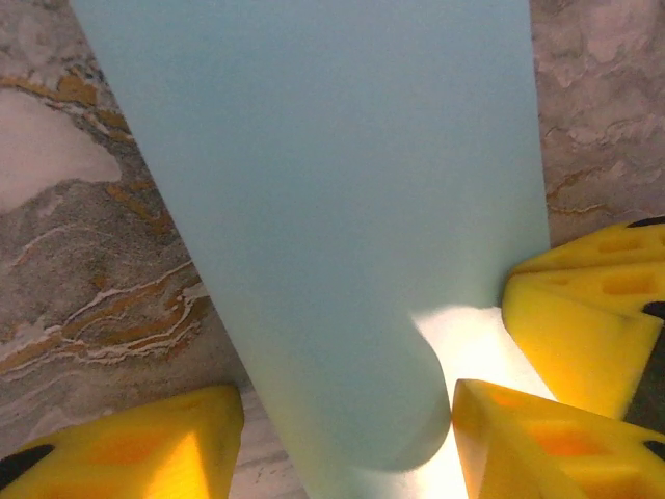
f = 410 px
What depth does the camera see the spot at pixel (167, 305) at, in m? Seen from the camera, the spot at pixel (167, 305) lies at a depth of 0.081 metres.
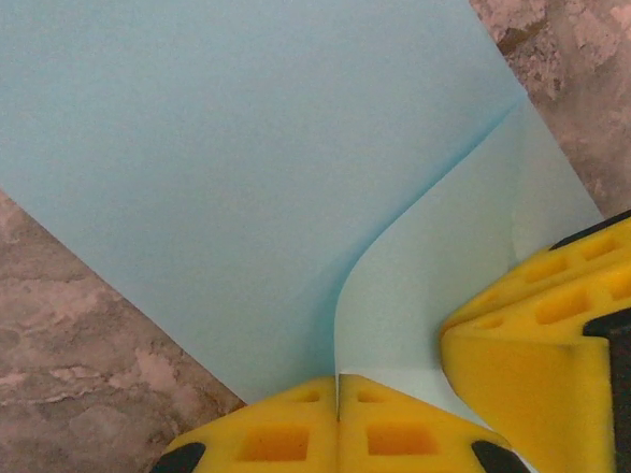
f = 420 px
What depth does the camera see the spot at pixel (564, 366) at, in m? Seen from the camera, the spot at pixel (564, 366) lies at a depth of 0.065 metres.
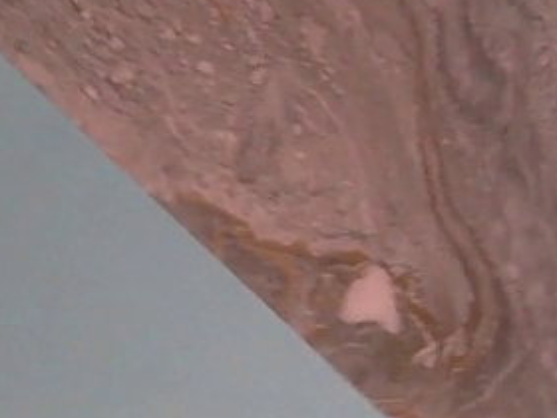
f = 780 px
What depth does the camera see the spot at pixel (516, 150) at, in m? Seen from the camera, the spot at pixel (516, 150) lies at a depth of 0.260 metres.
